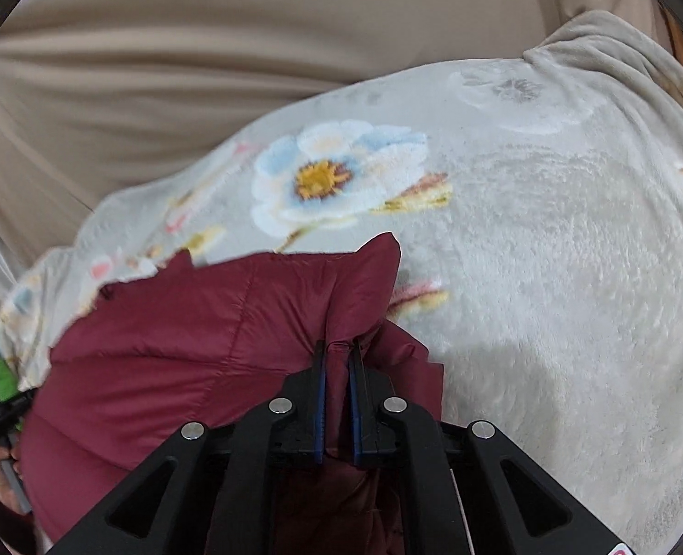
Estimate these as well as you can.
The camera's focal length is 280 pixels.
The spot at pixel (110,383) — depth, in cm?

13.9 centimeters

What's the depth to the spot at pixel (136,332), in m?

0.158 meters

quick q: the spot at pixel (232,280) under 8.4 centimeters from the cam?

nope

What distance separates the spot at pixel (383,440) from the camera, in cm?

6.5 centimeters

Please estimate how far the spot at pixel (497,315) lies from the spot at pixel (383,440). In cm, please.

9.1 centimeters

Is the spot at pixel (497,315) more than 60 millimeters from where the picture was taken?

yep

